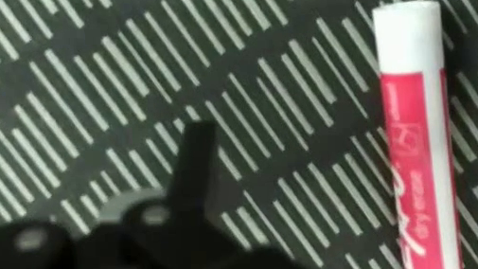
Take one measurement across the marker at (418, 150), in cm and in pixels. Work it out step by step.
Actual size ≈ 1.7 cm
Endpoints: (388, 153), (451, 148)
Apparent size = √((451 - 388)² + (153 - 148)²) = 63 px
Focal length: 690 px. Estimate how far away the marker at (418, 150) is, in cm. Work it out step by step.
Distance from the camera = focal length · actual size / apparent size = 690 · 1.7 / 63 = 18.6 cm
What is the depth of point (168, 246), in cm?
10.7
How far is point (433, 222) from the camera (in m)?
0.20
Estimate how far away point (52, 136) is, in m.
0.21
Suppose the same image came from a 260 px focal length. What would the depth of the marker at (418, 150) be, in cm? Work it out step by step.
Distance from the camera = focal length · actual size / apparent size = 260 · 1.7 / 63 = 7.0 cm
